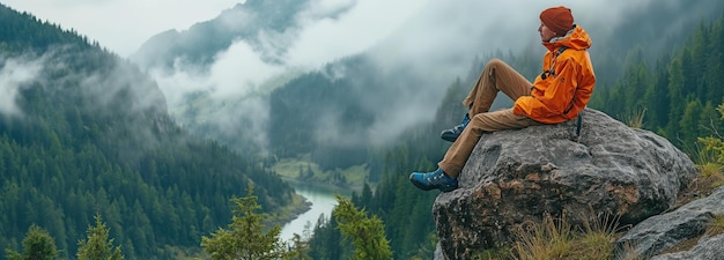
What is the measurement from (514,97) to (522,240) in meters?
3.35

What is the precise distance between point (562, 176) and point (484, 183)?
126cm

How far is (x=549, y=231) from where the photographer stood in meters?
10.2

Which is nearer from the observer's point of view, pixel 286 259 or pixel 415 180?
pixel 415 180

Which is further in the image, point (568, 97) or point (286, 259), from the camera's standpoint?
point (286, 259)

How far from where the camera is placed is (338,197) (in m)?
36.7

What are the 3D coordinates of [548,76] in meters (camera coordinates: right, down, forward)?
(3.18, -0.91, 11.34)

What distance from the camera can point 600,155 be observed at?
11102 mm

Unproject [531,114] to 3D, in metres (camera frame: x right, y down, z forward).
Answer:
(2.91, -0.26, 11.42)

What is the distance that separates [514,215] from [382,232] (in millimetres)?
27447

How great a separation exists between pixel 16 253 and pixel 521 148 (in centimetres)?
3795

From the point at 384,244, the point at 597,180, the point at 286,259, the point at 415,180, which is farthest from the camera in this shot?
the point at 384,244

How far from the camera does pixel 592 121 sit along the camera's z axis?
39.8 ft

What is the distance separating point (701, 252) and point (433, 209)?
4813 mm

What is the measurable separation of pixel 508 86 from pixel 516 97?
27cm

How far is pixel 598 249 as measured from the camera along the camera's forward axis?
9.78m

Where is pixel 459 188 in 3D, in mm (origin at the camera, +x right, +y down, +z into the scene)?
(1744, 1053, 11875)

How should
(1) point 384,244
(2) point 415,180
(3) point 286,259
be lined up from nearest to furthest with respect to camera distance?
1. (2) point 415,180
2. (3) point 286,259
3. (1) point 384,244

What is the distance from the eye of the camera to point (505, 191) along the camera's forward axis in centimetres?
1094

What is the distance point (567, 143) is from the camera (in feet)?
37.3

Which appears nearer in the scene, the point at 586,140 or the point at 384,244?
the point at 586,140

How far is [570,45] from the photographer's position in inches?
441

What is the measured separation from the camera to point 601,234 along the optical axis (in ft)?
32.4
